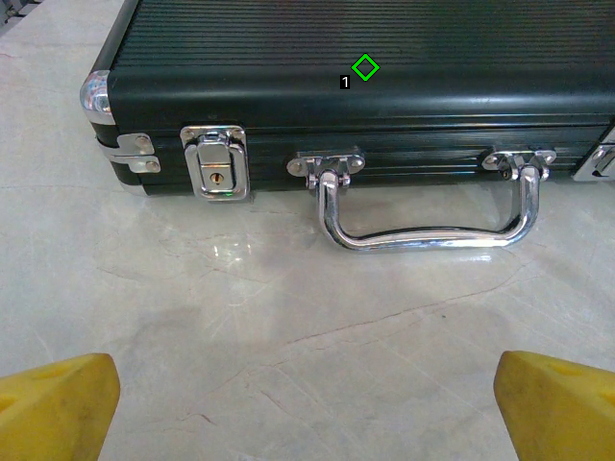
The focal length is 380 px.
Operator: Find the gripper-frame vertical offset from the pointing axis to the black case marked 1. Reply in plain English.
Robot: Measured in the wrist cam image, the black case marked 1's vertical distance from the end effector's aim line is 2.6 inches up.
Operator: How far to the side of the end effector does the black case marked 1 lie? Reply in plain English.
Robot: Measured left/right from the fingertips, the black case marked 1 sits 1.0 inches to the right.
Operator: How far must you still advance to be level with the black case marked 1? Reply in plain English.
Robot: The forward offset of the black case marked 1 from the gripper's fingertips along the tool axis is 4.1 inches.
